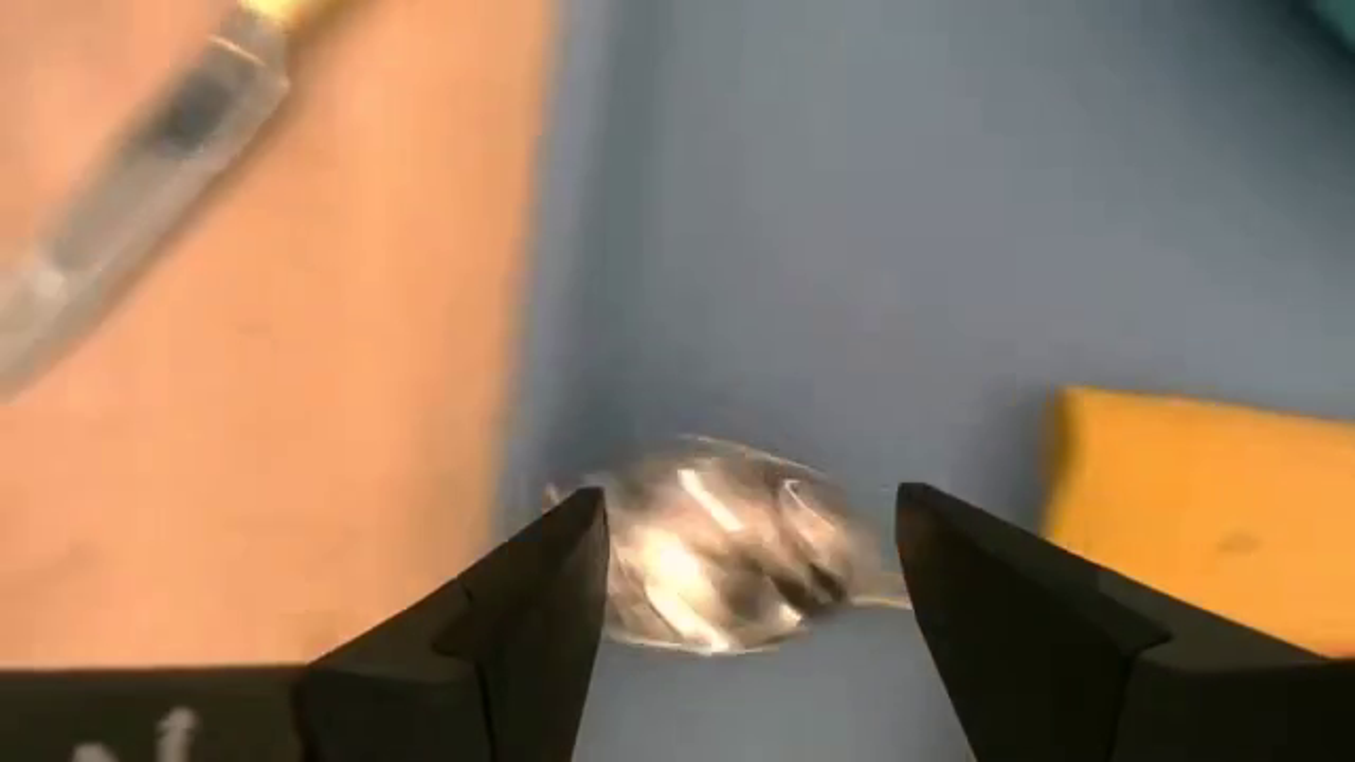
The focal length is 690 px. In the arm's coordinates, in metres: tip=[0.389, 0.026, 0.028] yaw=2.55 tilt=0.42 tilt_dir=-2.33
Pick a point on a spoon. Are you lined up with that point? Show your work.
Spoon: at (710, 570)
Spot straight below the gripper: (720, 489)
Offset right in the picture ≈ -0.004 m
Offset up in the picture ≈ -0.014 m
Picture right, in the arm's axes = (cos(yaw), sin(yaw)) = (cos(2.55), sin(2.55)) = (-0.830, 0.558)
Picture up, in the arm's axes = (-sin(yaw), cos(yaw)) = (-0.558, -0.830)
Move = offset right × picture right + offset up × picture up = -0.004 × (-0.830, 0.558) + (-0.014) × (-0.558, -0.830) = (0.011, 0.009) m
Target = tip + move = (0.389, 0.026) + (0.011, 0.009) = (0.400, 0.035) m
Distance to move = √(0.011² + 0.009²) = 0.014 m
Lined up (within 0.02 m)? 0.014 < 0.02, so yes
